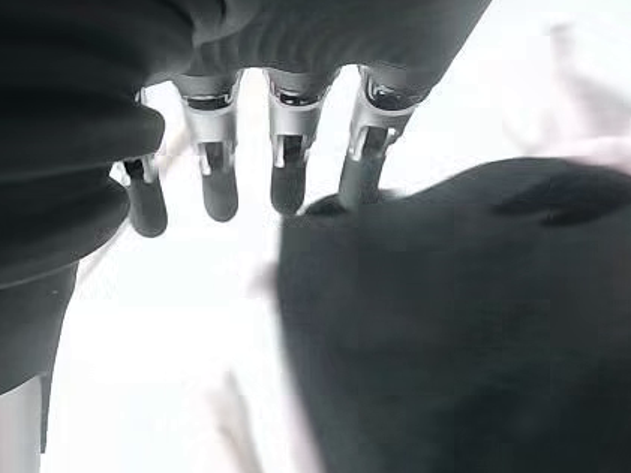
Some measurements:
**Question:** The point at 216,51 or the point at 508,110, which one's closer?
**Answer:** point at 216,51

**Question:** The point at 361,178 or the point at 17,291, which one's closer?
**Answer:** point at 17,291

**Question:** The point at 185,14 or the point at 516,26, which one's closer?
**Answer:** point at 185,14

**Question:** How far into the scene is the point at 447,35, counting from the camera (cm)? Leave out the unit.
**Answer:** 10.1

